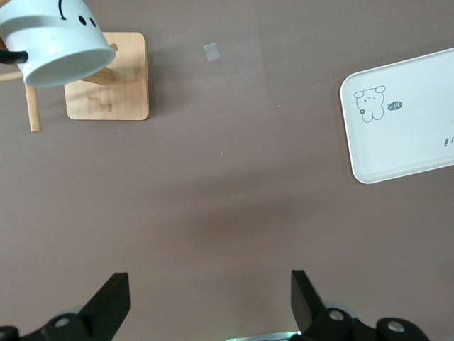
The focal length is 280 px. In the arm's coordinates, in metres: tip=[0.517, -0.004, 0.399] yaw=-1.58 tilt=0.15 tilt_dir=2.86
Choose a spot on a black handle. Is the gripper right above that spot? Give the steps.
Black handle: pixel (15, 56)
Spot straight below the gripper: (231, 159)
Offset right in the image ≈ -0.173 m
Offset up in the image ≈ 0.145 m
Image right, in the arm's axes = (cos(yaw), sin(yaw)) = (cos(-1.58), sin(-1.58)) = (-0.009, -1.000)
Image up, in the arm's axes = (-sin(yaw), cos(yaw)) = (1.000, -0.009)
Move = offset right · image right + offset up · image up = -0.173 · (-0.009, -1.000) + 0.145 · (1.000, -0.009) = (0.147, 0.172) m
Target = tip + move = (0.517, -0.004) + (0.147, 0.172) = (0.664, 0.168) m
Distance to move = √(0.147² + 0.172²) = 0.226 m
Lined up (within 0.02 m)? 0.226 ≥ 0.02, so no
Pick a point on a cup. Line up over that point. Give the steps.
Cup: pixel (54, 39)
Spot straight below the gripper: (231, 159)
Offset right in the image ≈ -0.147 m
Offset up in the image ≈ 0.162 m
Image right, in the arm's axes = (cos(yaw), sin(yaw)) = (cos(-1.58), sin(-1.58)) = (-0.009, -1.000)
Image up, in the arm's axes = (-sin(yaw), cos(yaw)) = (1.000, -0.009)
Move = offset right · image right + offset up · image up = -0.147 · (-0.009, -1.000) + 0.162 · (1.000, -0.009) = (0.163, 0.146) m
Target = tip + move = (0.517, -0.004) + (0.163, 0.146) = (0.680, 0.142) m
Distance to move = √(0.163² + 0.146²) = 0.219 m
Lined up before moving (within 0.02 m)? 0.219 ≥ 0.02, so no
